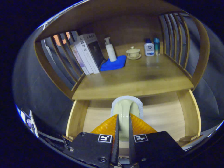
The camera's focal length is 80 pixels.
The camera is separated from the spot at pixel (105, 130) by 8.1 cm.
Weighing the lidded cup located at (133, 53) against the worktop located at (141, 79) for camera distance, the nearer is the worktop.
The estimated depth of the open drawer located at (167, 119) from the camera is 21.4 cm.
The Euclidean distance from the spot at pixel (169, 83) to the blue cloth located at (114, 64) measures 30.4 cm.
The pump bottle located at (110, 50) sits 41.9 cm from the camera.
